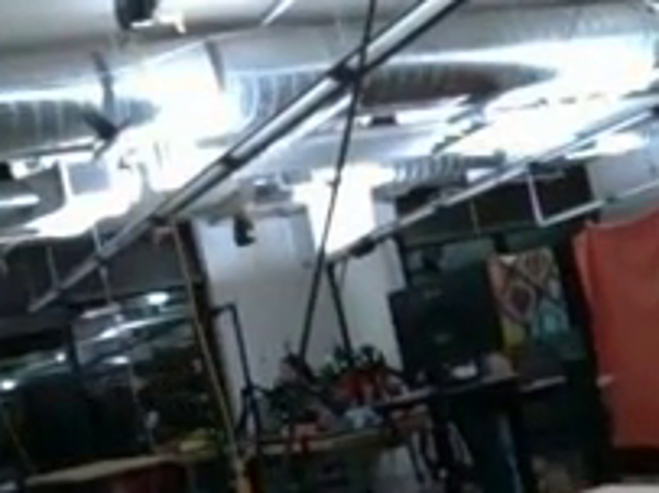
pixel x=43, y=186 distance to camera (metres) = 5.62
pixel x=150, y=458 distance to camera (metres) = 5.14
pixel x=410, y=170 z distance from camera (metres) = 6.10
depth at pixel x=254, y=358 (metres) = 5.87
